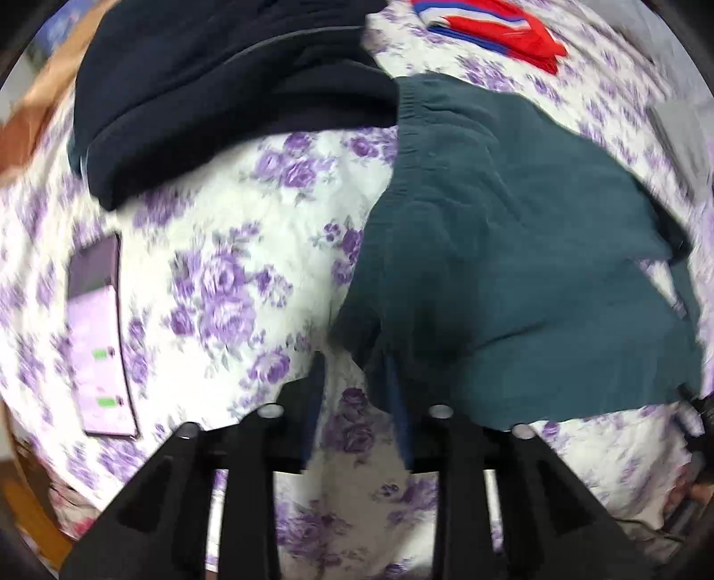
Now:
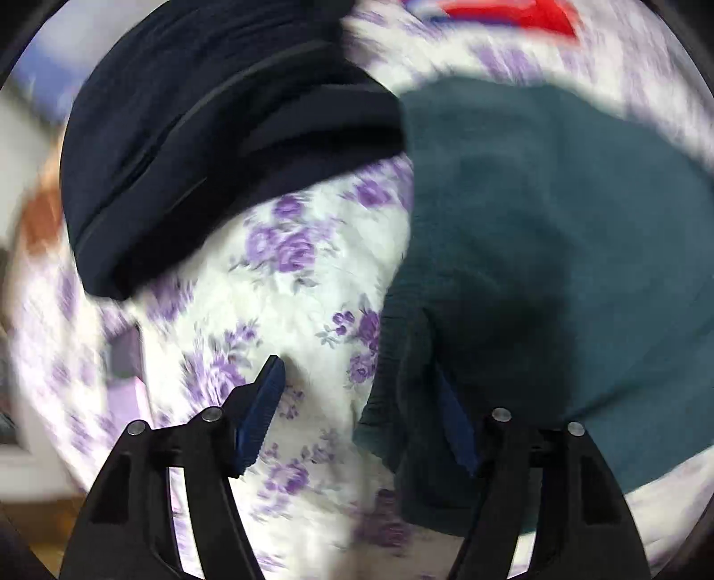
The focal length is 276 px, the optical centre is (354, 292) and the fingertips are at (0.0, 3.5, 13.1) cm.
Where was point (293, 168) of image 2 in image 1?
[306, 114]
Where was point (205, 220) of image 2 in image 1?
[218, 142]
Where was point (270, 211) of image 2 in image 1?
[282, 141]
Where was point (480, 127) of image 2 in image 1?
[455, 114]
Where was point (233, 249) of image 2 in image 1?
[243, 165]
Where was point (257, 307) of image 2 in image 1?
[262, 211]
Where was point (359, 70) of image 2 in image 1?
[366, 54]
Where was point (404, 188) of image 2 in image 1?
[388, 149]
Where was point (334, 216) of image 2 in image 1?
[335, 155]
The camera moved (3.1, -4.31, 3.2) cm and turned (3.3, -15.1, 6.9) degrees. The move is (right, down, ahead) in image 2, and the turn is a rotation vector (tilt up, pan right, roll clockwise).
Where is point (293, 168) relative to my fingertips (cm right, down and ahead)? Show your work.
In image 1: (306, 114)
Lens distortion: too large to triangulate
Depth by eye ≈ 13.7 cm
Right of the camera ≈ -3.3 cm
Down from the camera ≈ -6.7 cm
From the fingertips = (right, down, depth) - fingertips = (-3.3, -6.7, 13.7) - (0.0, 3.5, 13.1) = (-3.3, -10.2, 0.6) cm
Between the fingers? no
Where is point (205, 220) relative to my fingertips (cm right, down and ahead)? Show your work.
In image 1: (218, 142)
Lens distortion: too large to triangulate
Depth by eye ≈ 14.0 cm
Right of the camera ≈ -8.7 cm
Down from the camera ≈ -4.2 cm
From the fingertips = (right, down, depth) - fingertips = (-8.7, -4.2, 14.0) - (0.0, 3.5, 13.1) = (-8.7, -7.7, 0.9) cm
Between the fingers? no
